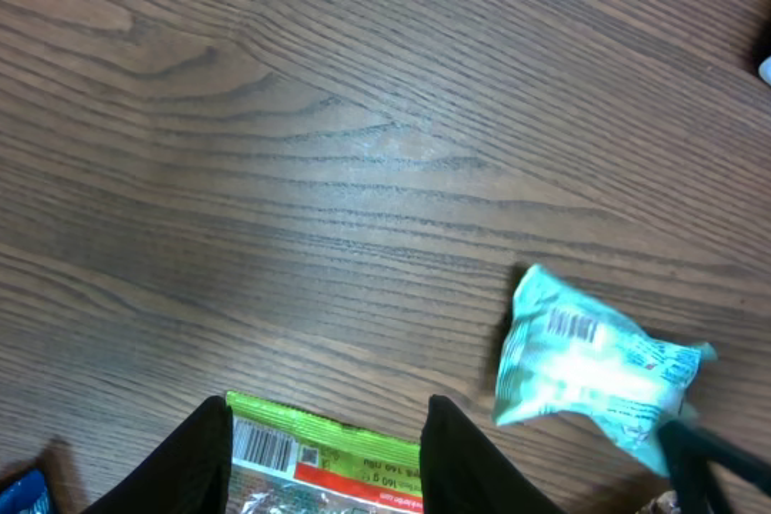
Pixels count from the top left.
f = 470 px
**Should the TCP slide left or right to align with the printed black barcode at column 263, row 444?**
Left

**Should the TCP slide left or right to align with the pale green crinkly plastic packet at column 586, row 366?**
Right

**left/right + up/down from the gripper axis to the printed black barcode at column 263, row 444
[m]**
Left by 0.029 m and down by 0.120 m

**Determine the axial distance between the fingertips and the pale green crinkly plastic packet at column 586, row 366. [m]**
Approx. 0.132 m

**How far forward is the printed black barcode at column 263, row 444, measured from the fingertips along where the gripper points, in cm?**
Approx. 10.2 cm

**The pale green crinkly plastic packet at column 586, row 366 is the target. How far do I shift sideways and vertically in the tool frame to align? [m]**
Right by 0.147 m and down by 0.093 m

